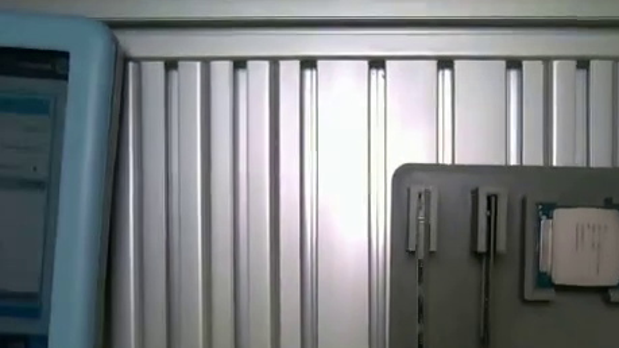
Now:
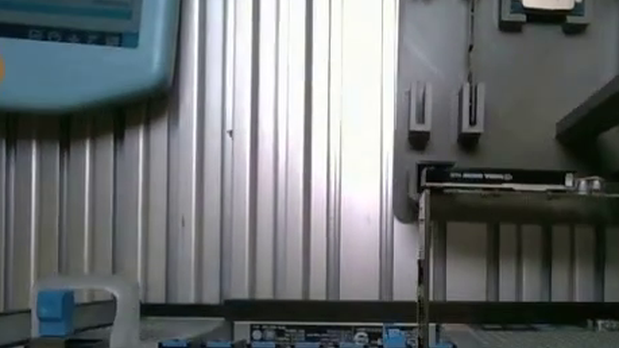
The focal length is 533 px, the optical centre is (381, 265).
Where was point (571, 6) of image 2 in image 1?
[615, 281]
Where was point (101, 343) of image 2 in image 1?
out of view
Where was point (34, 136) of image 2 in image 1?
out of view
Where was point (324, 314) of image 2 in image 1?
out of view
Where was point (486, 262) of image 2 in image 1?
out of view
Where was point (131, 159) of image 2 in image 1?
out of view
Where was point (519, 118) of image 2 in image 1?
out of view
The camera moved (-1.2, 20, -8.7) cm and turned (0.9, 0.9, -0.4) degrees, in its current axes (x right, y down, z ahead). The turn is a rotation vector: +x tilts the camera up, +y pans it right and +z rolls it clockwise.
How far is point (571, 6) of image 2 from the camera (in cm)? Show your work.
Same point in image 1: (615, 281)
Lens distortion: small
Corrected for the turn = (615, 281) rotated by (-0.9, -0.9, 0.4) degrees = (605, 291)
Disparity in y = 291 - 6 = 285 px
Pixels from centre = 291 - 265 = 26 px
Depth = (focal length * move down - pixels from centre * move ahead) / disparity = (533 * 20 - 26 * (-8.7)) / 285 = (10660 - (-226.2)) / 285 = 10886.2 / 285 = 38.2 cm
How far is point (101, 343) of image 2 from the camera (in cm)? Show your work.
Same point in image 1: out of view, so can't triangulate
Estimated depth: about 25.1 cm
